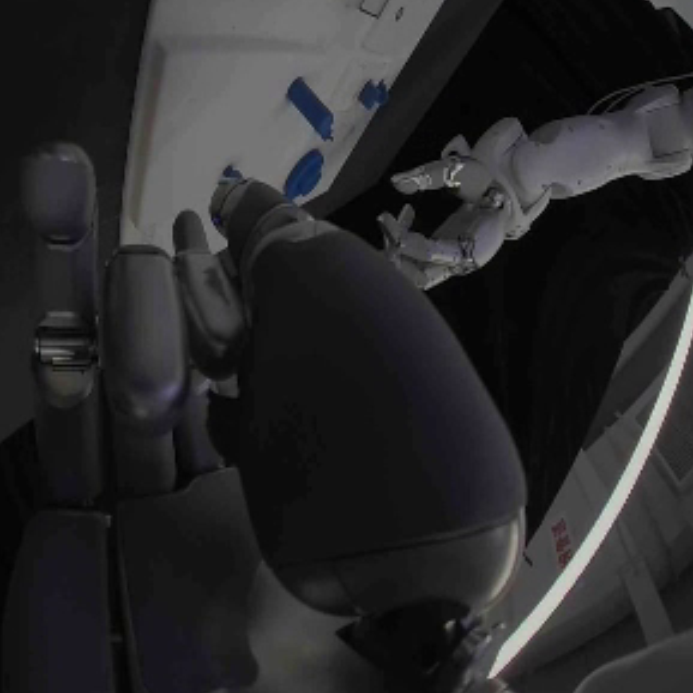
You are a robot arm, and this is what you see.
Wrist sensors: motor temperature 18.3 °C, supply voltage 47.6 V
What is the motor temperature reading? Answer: 18.3 °C
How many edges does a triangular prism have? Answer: Nine edges
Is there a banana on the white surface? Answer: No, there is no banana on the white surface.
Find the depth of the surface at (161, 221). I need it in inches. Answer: The surface at (161, 221) sits about 7.4 inches away.
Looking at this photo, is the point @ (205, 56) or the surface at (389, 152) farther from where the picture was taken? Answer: The surface at (389, 152).
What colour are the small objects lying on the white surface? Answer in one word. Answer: Blue
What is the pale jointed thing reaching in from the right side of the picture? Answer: It is a robot arm with a mechanical hand.
